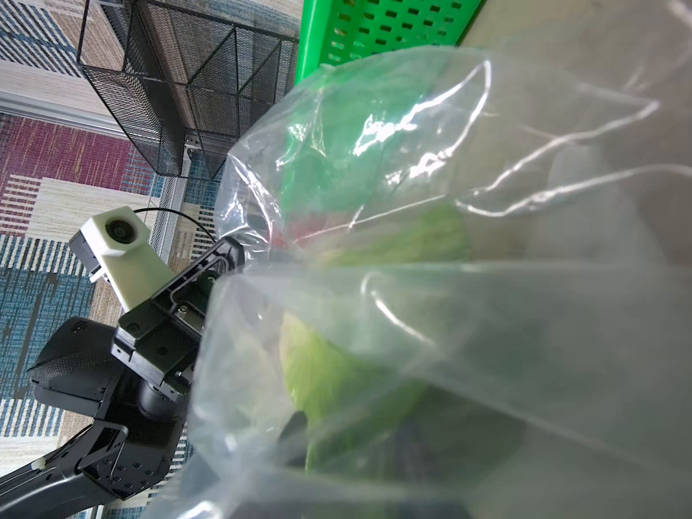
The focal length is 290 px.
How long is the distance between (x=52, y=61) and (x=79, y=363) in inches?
26.15

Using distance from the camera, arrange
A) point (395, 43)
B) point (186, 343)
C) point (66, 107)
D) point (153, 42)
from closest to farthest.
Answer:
point (395, 43)
point (186, 343)
point (153, 42)
point (66, 107)

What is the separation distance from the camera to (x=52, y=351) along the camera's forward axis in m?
0.26

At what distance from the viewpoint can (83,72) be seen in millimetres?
398

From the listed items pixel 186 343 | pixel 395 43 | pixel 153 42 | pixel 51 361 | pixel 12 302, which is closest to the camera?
pixel 395 43

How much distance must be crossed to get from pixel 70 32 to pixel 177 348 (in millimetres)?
650

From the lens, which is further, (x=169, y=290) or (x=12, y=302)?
(x=12, y=302)

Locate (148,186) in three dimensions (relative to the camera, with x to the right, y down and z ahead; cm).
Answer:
(-52.3, -18.2, 78.3)

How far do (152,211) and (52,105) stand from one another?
317 millimetres

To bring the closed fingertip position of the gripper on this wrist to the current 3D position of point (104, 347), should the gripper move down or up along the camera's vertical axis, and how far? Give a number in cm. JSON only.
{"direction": "down", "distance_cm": 2.3}

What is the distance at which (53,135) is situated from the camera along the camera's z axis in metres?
0.74

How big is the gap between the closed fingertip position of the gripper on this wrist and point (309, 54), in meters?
0.17

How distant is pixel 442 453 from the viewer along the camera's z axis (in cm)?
10.0

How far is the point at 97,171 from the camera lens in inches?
29.64

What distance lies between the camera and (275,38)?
0.48 metres

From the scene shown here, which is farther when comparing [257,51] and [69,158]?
[69,158]

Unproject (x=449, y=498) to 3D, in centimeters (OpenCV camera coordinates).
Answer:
(2.2, 4.6, 6.1)

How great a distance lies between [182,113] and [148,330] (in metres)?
0.64

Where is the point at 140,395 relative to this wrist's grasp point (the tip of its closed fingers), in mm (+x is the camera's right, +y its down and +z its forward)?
(-199, 71, 187)

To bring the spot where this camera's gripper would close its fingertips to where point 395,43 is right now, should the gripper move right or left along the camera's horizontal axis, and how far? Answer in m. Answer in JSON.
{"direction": "right", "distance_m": 0.026}

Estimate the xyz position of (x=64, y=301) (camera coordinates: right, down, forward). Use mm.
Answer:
(-656, 91, 692)

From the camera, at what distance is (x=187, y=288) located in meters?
0.23

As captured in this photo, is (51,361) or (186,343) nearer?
(186,343)

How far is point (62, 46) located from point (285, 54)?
43.0 centimetres

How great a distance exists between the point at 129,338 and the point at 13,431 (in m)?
0.75

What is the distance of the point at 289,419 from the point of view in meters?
0.12

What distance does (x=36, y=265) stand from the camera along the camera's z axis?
687 millimetres
